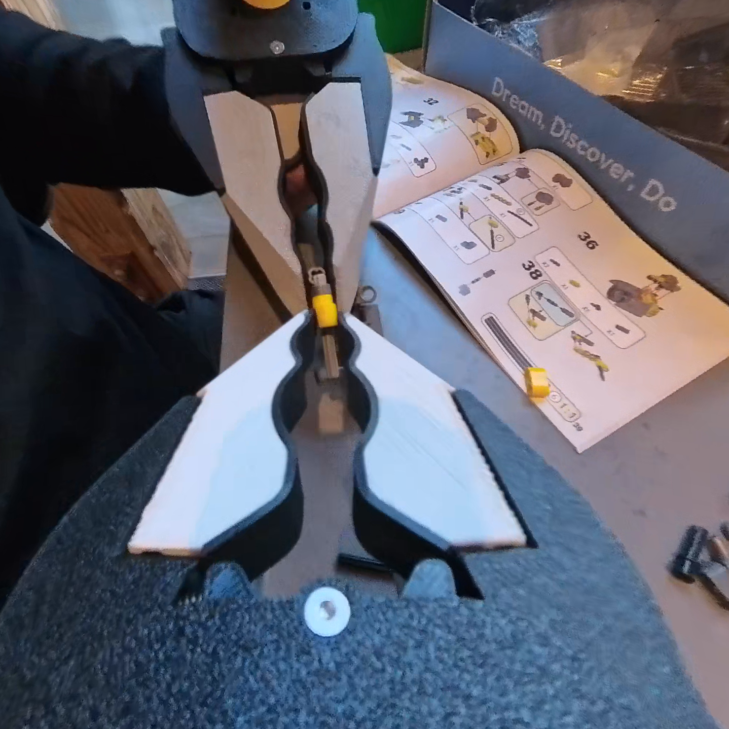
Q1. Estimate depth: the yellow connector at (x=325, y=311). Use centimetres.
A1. 14.3 centimetres

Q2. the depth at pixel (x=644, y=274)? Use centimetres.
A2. 24.5 centimetres

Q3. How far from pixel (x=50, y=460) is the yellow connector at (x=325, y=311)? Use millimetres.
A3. 129 millimetres

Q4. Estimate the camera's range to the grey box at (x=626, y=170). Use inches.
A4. 9.6 inches

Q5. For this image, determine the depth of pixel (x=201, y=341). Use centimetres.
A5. 36.6 centimetres

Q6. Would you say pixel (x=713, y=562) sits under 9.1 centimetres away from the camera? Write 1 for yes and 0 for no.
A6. 0

